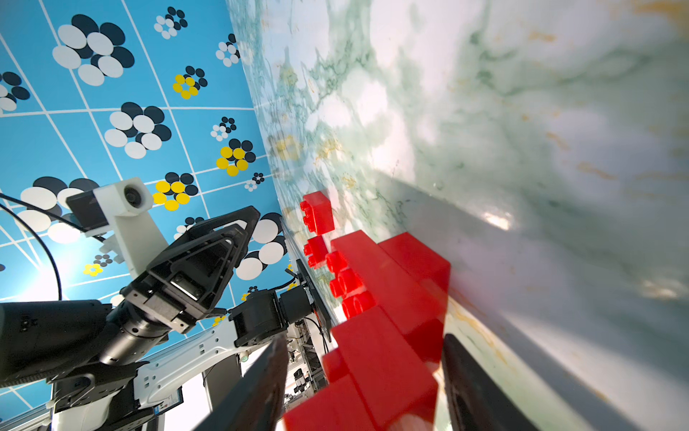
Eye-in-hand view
[request] Give the horizontal offset in the image from the fingertips to the lego brick at [317, 208]. [centimeters] Roughly is fine. Say it as you would aloud.
[reply] left: four centimetres
[request] would 9.3 centimetres of forward travel leave the gripper short of the lego brick at [317, 208]
Answer yes or no.
[reply] yes
